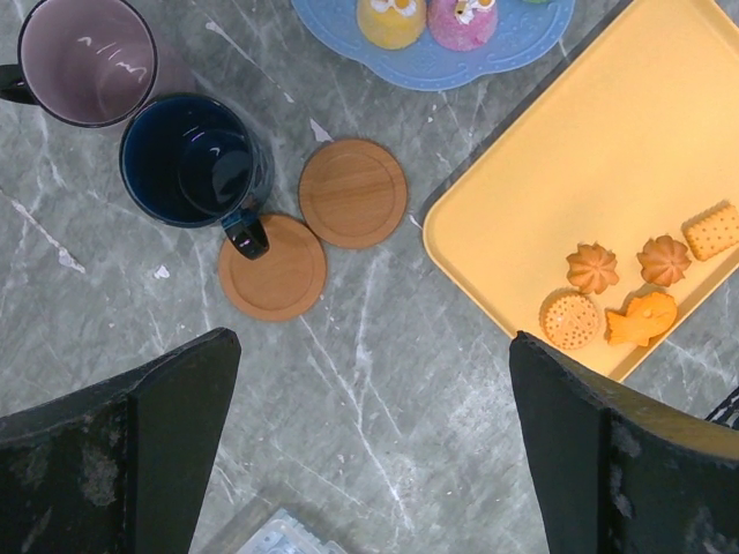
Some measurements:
Q1. Reading the image from its top edge downward, does the mauve mug located at (88, 58) come before the dark-blue mug located at (192, 159)?
A1. Yes.

Q2. If a scanner read this picture from top to bottom, which of the dark-blue mug located at (192, 159) or the mauve mug located at (88, 58) would get scanned first?
A2. The mauve mug.

